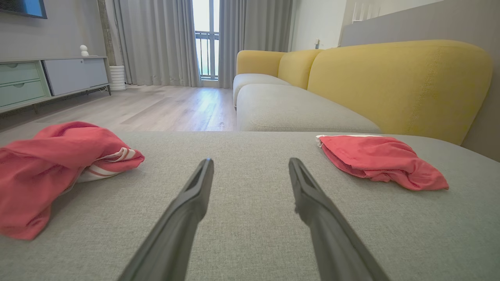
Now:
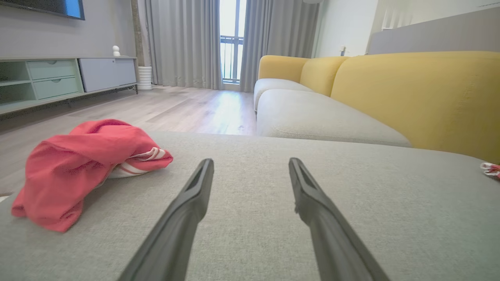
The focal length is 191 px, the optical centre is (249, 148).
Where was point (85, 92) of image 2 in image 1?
[52, 96]
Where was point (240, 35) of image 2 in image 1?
[216, 30]
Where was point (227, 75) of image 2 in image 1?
[205, 72]
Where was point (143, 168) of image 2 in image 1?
[113, 169]
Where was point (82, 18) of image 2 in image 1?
[44, 16]
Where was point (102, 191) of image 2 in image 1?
[71, 196]
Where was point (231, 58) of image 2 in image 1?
[208, 54]
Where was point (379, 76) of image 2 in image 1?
[351, 67]
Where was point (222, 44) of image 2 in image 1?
[197, 40]
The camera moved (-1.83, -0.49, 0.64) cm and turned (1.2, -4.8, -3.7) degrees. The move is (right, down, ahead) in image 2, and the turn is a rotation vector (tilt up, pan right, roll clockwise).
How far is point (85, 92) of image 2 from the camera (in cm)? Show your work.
Same point in image 1: (52, 96)
Lens distortion: too large to triangulate
Depth ≈ 183.8 cm
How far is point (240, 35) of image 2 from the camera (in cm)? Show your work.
Same point in image 1: (216, 30)
Lens distortion: small
Corrected for the turn = (216, 30) rotated by (-1.2, 4.8, 3.7) degrees = (240, 35)
Parallax in x = 240 - 240 = 0 px, too small to triangulate
Depth ≈ 352.3 cm
